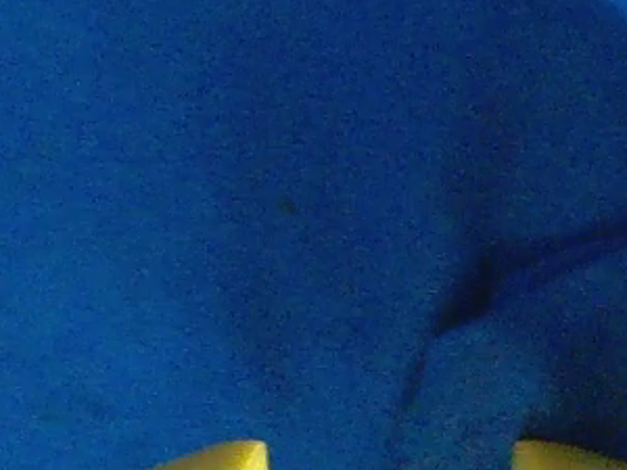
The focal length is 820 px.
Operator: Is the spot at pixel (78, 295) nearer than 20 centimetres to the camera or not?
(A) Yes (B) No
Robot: A
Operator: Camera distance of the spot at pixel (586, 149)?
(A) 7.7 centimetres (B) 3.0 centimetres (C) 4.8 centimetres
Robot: A
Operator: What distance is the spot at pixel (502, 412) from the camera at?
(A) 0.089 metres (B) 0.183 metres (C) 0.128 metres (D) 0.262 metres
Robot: A
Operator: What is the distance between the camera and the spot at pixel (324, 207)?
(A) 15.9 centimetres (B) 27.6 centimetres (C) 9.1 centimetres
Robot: C
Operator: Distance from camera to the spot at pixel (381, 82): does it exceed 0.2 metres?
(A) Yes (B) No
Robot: B
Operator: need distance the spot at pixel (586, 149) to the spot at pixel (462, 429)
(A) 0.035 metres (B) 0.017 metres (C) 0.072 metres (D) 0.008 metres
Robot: A
